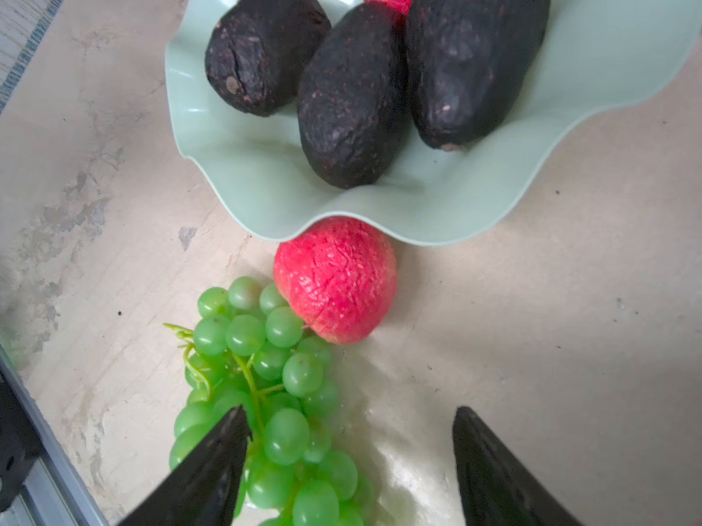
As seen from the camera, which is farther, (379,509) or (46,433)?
(46,433)

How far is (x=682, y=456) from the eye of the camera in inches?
4.53

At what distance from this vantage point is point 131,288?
0.23m

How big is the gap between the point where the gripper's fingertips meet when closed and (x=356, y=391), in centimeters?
6.6

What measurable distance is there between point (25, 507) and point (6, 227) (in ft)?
0.82

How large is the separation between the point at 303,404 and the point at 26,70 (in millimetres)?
518

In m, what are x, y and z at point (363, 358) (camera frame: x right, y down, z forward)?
(0.007, 0.049, 0.161)

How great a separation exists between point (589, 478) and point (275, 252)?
0.610 ft

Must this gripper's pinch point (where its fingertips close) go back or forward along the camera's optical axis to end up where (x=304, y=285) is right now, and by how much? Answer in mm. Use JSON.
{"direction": "forward", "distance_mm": 24}

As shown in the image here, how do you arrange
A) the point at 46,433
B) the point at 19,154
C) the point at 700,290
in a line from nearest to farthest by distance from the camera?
the point at 700,290, the point at 46,433, the point at 19,154

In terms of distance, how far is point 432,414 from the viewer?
0.478ft

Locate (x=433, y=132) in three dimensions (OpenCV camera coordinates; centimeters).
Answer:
(3.7, -5.5, 13.2)

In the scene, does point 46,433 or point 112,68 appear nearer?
point 46,433

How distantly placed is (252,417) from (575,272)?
15.7cm

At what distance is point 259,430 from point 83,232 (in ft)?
0.85

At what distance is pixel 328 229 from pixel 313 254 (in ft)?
0.04

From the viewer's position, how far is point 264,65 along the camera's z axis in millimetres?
137

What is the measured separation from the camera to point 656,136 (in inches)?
5.32

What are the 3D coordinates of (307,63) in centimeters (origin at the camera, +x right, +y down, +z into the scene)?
(-2.3, -9.8, 15.4)

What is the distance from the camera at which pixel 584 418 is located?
12.7 cm

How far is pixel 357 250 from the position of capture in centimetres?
12.0

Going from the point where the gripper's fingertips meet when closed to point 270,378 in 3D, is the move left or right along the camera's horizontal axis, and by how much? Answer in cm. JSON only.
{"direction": "left", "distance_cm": 3.8}

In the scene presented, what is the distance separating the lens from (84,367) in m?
0.23

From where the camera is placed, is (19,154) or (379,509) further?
(19,154)

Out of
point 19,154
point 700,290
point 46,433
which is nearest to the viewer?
point 700,290

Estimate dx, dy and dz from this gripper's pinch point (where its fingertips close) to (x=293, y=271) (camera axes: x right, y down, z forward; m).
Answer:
(-0.022, -0.046, 0.026)

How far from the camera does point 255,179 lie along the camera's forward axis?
14.1cm
